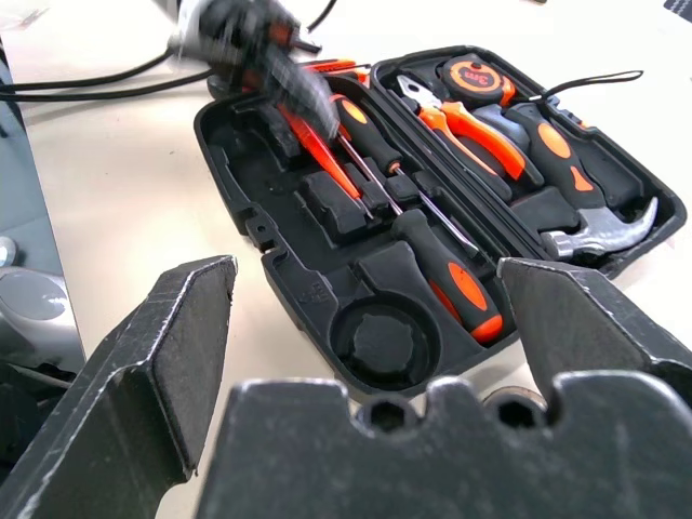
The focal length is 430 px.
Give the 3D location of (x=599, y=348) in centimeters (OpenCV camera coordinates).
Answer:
(4.0, 1.4, 6.6)

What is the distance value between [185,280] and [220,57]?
23.0cm

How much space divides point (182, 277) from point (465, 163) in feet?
0.81

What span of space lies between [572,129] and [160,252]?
0.30 metres

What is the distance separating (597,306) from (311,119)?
0.23 meters

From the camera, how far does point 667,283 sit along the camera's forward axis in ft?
0.81

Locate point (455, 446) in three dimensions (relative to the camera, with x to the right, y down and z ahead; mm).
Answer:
(12, 19, 43)

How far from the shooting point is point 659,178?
0.938 ft

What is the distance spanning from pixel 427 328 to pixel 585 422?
180mm

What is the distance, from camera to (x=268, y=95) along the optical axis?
0.927 feet

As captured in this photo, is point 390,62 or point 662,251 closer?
point 662,251

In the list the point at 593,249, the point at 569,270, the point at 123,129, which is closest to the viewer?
the point at 569,270

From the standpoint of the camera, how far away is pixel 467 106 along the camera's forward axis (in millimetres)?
342

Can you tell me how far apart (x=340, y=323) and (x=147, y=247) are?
0.406 feet

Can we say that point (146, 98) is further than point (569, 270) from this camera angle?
Yes

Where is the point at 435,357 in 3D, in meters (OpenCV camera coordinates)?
(0.047, 0.049, 0.213)

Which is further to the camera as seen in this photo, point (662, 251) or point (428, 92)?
point (428, 92)

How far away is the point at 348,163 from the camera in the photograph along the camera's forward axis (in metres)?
0.29

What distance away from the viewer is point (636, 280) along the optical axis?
247mm

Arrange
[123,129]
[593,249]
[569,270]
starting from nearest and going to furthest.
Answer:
1. [569,270]
2. [593,249]
3. [123,129]

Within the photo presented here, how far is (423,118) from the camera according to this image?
315 millimetres

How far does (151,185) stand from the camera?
0.916ft

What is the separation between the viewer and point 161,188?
278mm
